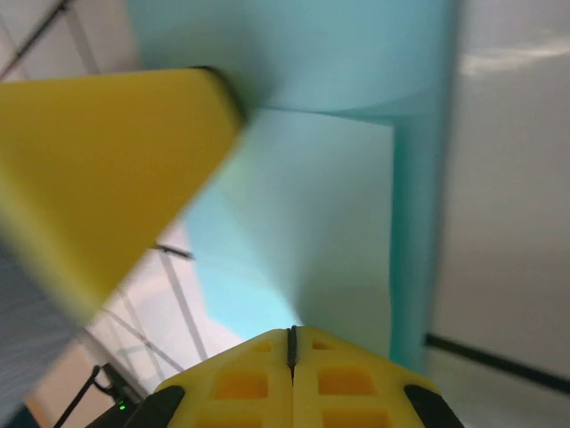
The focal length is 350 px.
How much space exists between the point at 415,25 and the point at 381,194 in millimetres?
29

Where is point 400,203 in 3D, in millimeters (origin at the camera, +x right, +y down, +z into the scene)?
(22, -3, 66)

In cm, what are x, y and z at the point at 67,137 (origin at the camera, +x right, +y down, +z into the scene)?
(-2.9, -1.1, 4.7)

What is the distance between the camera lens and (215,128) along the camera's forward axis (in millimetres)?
61

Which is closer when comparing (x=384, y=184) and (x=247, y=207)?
(x=384, y=184)

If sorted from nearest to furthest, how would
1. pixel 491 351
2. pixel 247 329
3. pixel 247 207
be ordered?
pixel 491 351
pixel 247 207
pixel 247 329

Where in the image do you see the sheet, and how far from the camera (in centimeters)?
(321, 205), 8.1 centimeters

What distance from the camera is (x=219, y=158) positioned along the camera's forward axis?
0.061 m

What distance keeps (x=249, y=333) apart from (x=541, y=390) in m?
0.094

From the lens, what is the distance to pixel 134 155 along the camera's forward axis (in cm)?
5.3

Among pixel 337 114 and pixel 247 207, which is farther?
pixel 247 207

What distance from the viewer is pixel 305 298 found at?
100mm

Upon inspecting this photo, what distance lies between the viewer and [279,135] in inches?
3.17

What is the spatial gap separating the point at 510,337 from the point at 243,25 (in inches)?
3.16

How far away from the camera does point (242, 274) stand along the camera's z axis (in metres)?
0.119

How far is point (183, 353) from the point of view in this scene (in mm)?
209

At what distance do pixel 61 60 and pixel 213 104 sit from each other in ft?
0.436

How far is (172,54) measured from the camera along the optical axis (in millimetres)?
96
